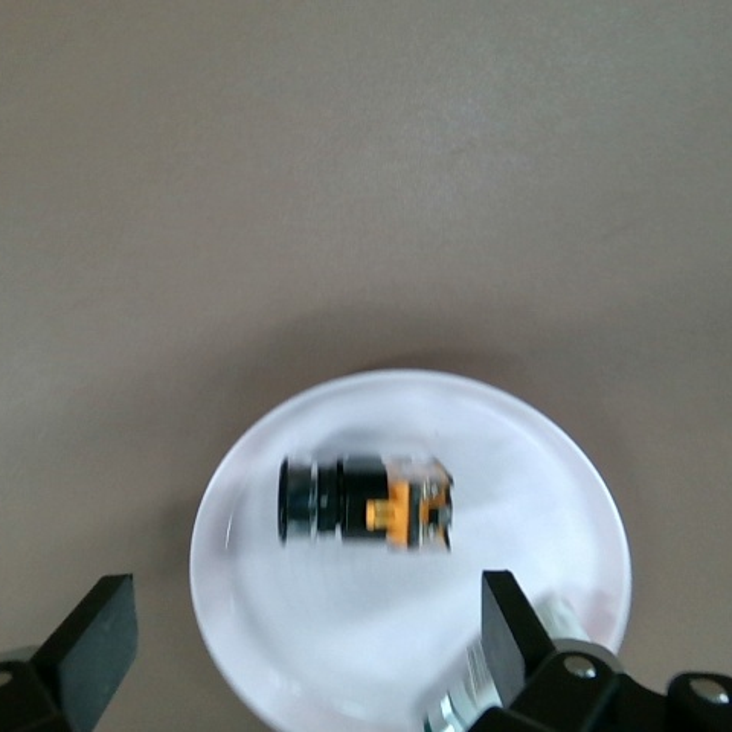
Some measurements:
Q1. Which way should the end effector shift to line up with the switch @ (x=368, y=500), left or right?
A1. right

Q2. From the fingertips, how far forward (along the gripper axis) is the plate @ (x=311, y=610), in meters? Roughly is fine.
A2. 0.11 meters

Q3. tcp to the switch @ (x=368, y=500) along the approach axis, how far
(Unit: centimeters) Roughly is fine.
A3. 6 centimeters

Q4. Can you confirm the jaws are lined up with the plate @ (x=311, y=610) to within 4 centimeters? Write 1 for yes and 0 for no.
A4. 0

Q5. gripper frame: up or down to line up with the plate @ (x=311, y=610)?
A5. down

